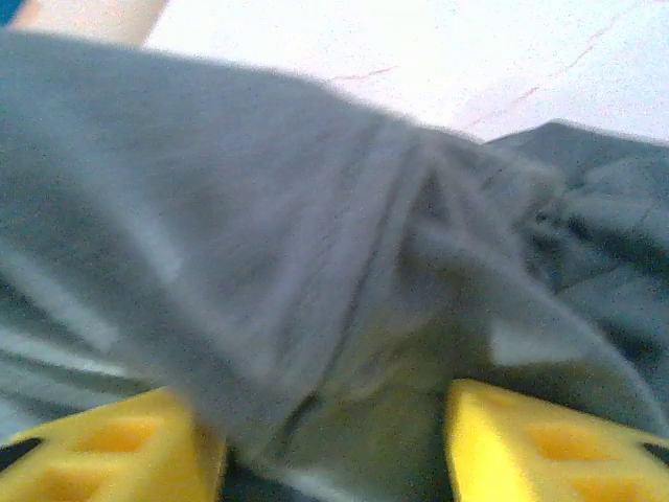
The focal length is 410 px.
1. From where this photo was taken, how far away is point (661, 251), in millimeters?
Point (661, 251) sits about 163 millimeters away.
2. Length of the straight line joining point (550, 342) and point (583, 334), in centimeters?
~0.7 centimeters
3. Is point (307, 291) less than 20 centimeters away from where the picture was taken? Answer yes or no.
yes
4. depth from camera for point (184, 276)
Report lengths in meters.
Roughly 0.066 meters from the viewpoint.
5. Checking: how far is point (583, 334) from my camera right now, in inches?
Point (583, 334) sits about 3.2 inches away.
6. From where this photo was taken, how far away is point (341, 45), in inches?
It's roughly 16.1 inches from the lens.
